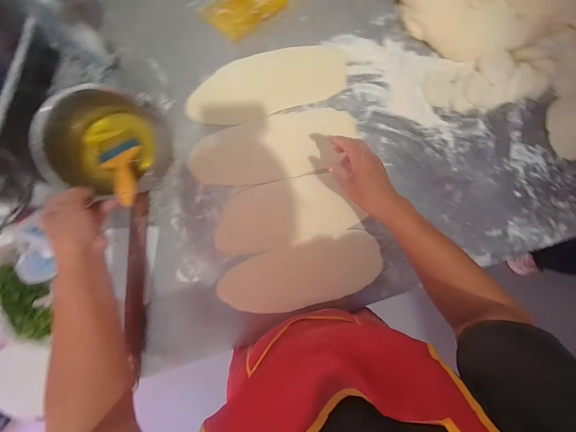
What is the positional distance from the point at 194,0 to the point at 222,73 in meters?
0.172

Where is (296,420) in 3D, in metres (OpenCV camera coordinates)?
(0.007, 0.165, 0.228)

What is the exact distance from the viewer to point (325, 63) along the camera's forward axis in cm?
60.4

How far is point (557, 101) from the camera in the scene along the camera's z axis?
0.620m

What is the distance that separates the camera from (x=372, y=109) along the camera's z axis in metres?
0.598

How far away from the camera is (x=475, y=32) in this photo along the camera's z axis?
22.79 inches

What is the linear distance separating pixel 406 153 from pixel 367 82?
175 millimetres

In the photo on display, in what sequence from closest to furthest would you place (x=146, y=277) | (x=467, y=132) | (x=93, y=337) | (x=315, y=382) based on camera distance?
(x=315, y=382) < (x=93, y=337) < (x=146, y=277) < (x=467, y=132)

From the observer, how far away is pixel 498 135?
623 mm

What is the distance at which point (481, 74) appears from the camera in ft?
1.984

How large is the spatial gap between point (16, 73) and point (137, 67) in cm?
19.9

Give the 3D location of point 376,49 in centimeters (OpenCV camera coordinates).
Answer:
(19.3, -36.1, 61.1)

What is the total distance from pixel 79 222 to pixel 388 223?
406 millimetres

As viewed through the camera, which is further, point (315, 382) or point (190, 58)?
point (190, 58)

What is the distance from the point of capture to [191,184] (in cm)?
58.0

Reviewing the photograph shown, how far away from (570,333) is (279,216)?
1621 millimetres

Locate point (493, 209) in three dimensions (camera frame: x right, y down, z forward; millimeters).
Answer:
(449, -14, 615)

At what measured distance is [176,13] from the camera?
0.585 metres

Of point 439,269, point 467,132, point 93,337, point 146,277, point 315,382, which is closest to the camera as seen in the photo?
point 315,382

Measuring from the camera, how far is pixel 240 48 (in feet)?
1.959

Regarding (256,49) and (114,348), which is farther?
(256,49)

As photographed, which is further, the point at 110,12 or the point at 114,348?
the point at 110,12

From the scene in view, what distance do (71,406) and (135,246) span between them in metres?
0.284
